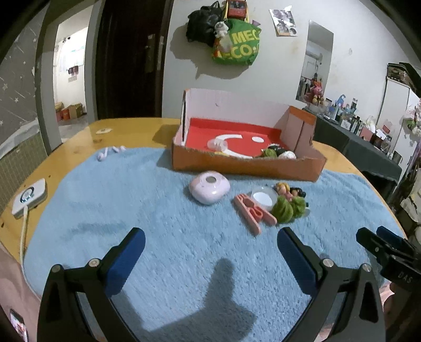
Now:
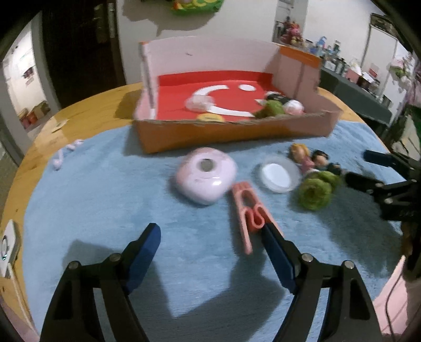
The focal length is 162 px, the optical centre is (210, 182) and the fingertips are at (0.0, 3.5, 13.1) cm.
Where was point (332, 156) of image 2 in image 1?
[313, 195]
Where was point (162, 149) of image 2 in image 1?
[185, 167]
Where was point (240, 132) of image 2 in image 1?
[239, 165]
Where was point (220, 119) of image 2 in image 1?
[228, 157]
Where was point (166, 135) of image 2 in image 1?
[189, 159]
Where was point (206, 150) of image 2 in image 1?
[213, 172]
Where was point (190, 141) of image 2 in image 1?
[204, 167]
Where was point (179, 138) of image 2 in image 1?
[197, 162]
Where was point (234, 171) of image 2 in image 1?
[228, 188]
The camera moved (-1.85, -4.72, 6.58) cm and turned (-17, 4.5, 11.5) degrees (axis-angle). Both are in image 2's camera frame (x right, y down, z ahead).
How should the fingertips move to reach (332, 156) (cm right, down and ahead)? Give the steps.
In image 1: (313, 195)
Lens distortion: too large to triangulate
Estimated depth ≈ 18.0 cm
Right of the camera ≈ 17.3 cm
Down from the camera ≈ -3.7 cm
From the fingertips = (right, down, depth) − fingertips = (17.3, -3.7, 18.0) − (0.0, 3.5, 13.1) = (17.3, -7.2, 4.9) cm
Would the fingertips close on that exact spot? no
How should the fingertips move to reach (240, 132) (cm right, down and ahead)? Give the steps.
In image 1: (239, 165)
Lens distortion: too large to triangulate
Estimated depth ≈ 15.5 cm
Right of the camera ≈ 3.0 cm
Down from the camera ≈ -5.0 cm
From the fingertips = (right, down, depth) − fingertips = (3.0, -5.0, 15.5) − (0.0, 3.5, 13.1) = (3.0, -8.5, 2.4) cm
Would the fingertips close on that exact spot? no
